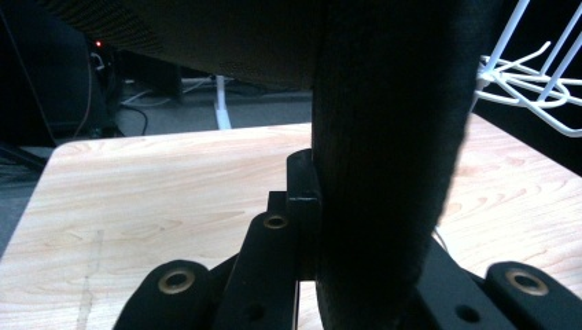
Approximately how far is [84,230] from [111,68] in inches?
58.63

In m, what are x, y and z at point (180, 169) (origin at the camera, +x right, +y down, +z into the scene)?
(-0.151, 0.006, 0.405)

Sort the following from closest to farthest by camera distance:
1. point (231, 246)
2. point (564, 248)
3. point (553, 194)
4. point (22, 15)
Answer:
point (231, 246), point (564, 248), point (553, 194), point (22, 15)

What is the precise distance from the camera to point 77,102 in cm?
114.1

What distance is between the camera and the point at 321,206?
81mm

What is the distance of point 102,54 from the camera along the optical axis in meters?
1.44

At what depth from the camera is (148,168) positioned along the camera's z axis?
402 millimetres

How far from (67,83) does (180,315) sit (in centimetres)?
134.2

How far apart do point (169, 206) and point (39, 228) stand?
12.8 centimetres

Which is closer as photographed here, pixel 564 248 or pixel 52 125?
pixel 564 248

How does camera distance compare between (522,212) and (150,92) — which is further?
(150,92)

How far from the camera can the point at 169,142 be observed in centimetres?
45.5

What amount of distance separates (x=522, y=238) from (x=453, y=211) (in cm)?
8.2

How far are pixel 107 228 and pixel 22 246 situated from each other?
0.240 ft

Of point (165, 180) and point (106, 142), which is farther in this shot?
point (106, 142)

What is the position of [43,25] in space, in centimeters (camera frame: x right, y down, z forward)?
(-82.0, -46.2, 97.9)

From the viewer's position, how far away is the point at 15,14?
0.94 m

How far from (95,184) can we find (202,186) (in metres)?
0.13

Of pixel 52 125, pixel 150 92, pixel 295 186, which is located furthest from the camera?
pixel 150 92

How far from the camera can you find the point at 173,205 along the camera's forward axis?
353mm

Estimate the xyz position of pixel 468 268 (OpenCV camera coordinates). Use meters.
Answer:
(0.193, 0.112, 0.322)

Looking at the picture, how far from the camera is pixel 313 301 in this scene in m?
0.28

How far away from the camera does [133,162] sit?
0.41 m
